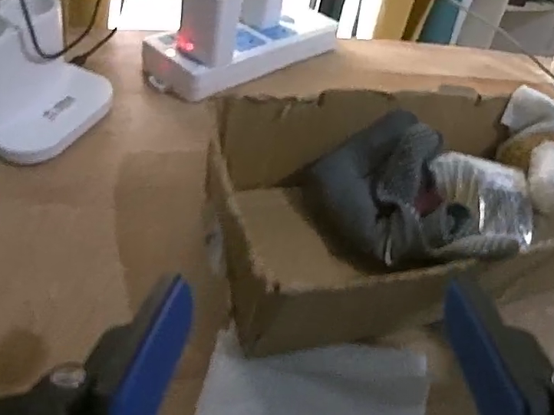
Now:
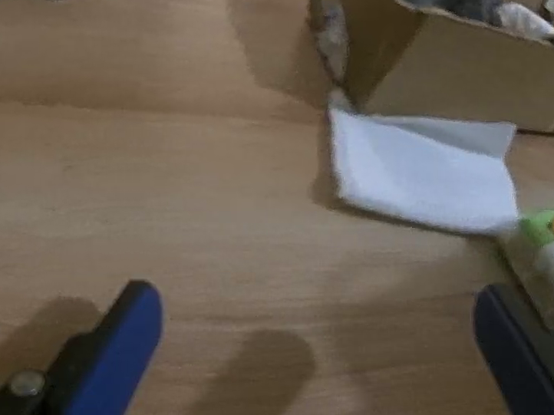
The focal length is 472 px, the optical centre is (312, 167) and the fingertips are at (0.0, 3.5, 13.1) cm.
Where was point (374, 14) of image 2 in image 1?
[238, 264]
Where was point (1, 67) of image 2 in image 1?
out of view
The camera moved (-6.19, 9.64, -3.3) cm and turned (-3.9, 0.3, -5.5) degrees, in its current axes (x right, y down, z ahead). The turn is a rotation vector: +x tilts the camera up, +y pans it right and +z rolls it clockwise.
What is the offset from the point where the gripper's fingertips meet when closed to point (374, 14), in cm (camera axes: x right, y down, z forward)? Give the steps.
Match in image 1: (238, 264)
Lens distortion: small
Corrected for the turn = (238, 264) rotated by (3.9, -0.3, 5.5) degrees = (229, 224)
Parallax in y = 224 − 14 = 210 px
Pixels from centre = 224 − 167 = 57 px
Depth = (focal length × move down − pixels from centre × move ahead) / parallax = (472 × 9.64 − 57 × (-3.3)) / 210 = (4550.08 − (-188.1)) / 210 = 4738.18 / 210 = 22.6 cm
Right of the camera ≈ 3.1 cm
Down from the camera ≈ -7.6 cm
From the fingertips = (right, down, depth) − fingertips = (3.1, -7.6, 22.6) − (0.0, 3.5, 13.1) = (3.1, -11.1, 9.5) cm
Between the fingers? no
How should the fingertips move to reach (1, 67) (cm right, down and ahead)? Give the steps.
Match in image 1: out of view, so can't triangulate
Estimated depth ≈ 18.9 cm
Right of the camera ≈ -15.1 cm
Down from the camera ≈ -4.9 cm
From the fingertips = (right, down, depth) − fingertips = (-15.1, -4.9, 18.9) − (0.0, 3.5, 13.1) = (-15.1, -8.4, 5.8) cm
Between the fingers? no
